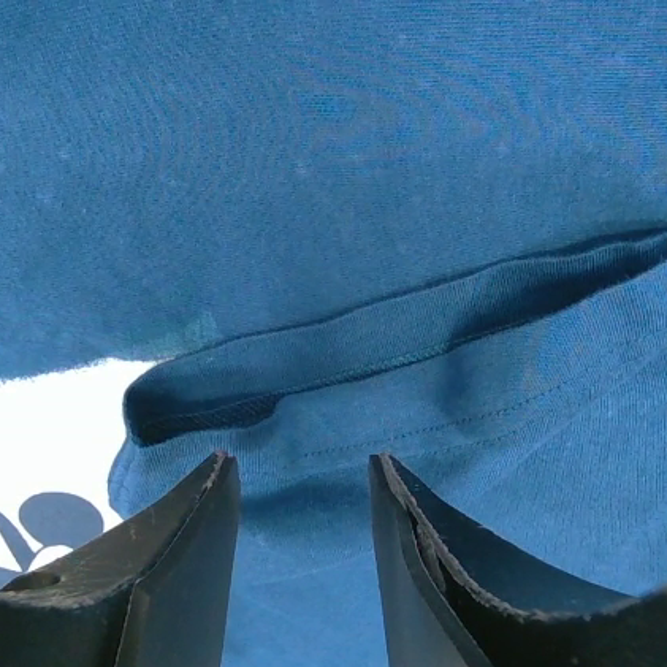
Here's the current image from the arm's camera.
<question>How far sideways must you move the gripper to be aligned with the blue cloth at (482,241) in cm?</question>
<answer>right: 4.3</answer>
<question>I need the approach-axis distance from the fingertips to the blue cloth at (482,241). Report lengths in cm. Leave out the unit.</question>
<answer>4.1</answer>
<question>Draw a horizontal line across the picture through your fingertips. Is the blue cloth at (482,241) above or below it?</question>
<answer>above</answer>
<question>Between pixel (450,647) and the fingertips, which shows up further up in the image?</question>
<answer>the fingertips</answer>
